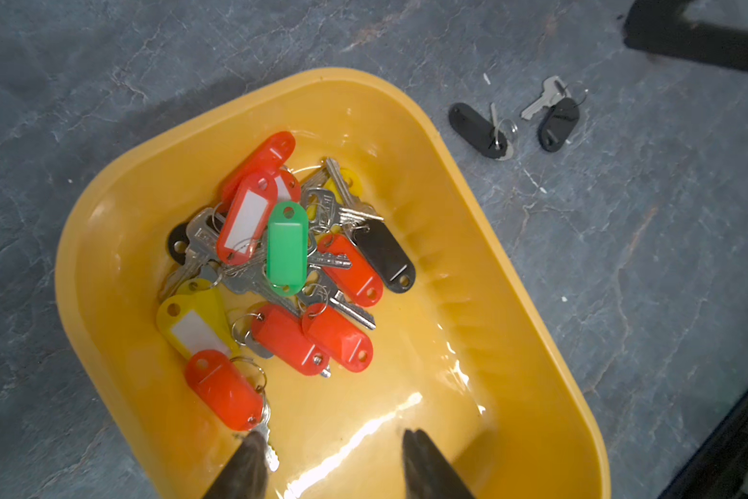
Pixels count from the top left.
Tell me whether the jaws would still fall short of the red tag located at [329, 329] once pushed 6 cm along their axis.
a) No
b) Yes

b

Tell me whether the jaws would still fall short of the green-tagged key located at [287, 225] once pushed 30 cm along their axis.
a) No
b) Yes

a

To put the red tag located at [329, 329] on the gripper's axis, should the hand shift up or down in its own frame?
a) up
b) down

b

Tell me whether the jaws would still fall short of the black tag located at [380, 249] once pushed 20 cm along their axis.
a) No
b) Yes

a

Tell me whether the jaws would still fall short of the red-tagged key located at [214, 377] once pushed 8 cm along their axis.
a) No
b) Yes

a

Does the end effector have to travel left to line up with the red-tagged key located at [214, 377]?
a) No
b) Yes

b

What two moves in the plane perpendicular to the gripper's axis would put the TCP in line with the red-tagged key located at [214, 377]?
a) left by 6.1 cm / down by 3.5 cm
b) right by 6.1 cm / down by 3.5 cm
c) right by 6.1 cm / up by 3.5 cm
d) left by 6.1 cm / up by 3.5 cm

a

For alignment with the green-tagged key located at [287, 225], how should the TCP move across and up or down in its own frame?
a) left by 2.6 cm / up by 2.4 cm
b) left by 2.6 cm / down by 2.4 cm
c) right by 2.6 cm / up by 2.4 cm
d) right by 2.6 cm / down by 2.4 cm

a

